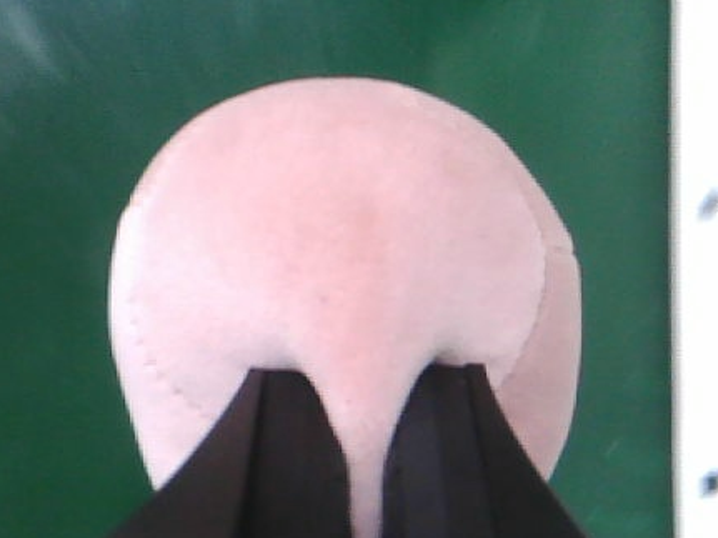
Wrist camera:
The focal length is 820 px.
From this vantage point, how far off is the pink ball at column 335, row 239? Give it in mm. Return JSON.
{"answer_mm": 111}
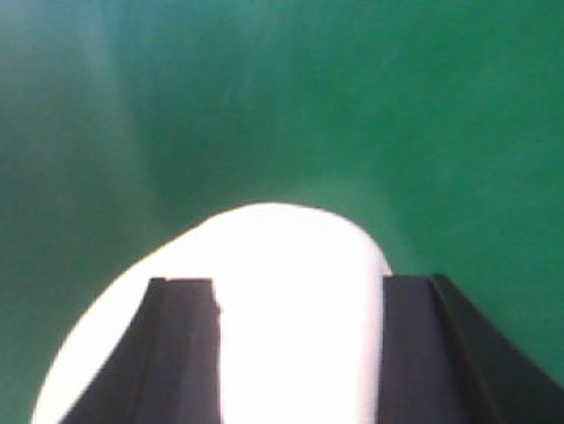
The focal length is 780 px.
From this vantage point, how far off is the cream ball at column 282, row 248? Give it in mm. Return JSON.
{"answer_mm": 169}
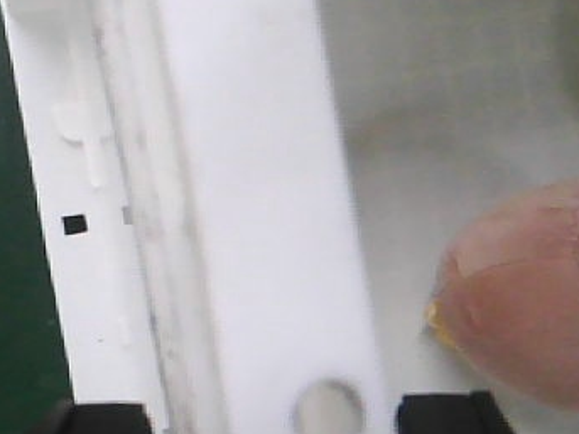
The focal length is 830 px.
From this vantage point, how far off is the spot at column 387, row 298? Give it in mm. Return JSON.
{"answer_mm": 302}
